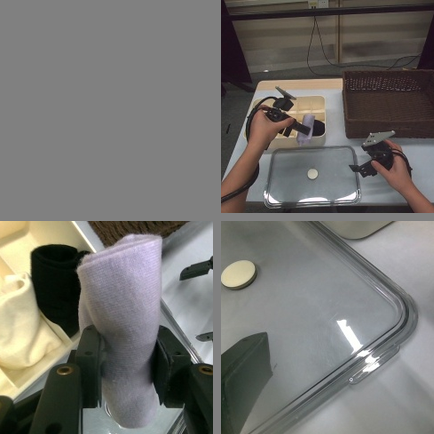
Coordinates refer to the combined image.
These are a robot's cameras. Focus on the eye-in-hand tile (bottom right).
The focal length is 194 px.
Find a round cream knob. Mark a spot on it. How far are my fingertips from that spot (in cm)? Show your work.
Where the fingertips would meet: at (353, 338), depth ≈ 11.2 cm
Round cream knob: at (240, 274), depth ≈ 18.7 cm
Ahead = object depth - fingertip depth = 18.7 - 11.2 = 7.5 cm
Right of the fingertips ≈ -10.4 cm
Down from the fingertips ≈ -5.7 cm
Straight-line distance = √(ahead² + right² + down²) = √(7.5² + (-10.4)² + (-5.7)²) = 14.0 cm
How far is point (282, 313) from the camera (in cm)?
16.3
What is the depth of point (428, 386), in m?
0.120
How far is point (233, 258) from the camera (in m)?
0.208
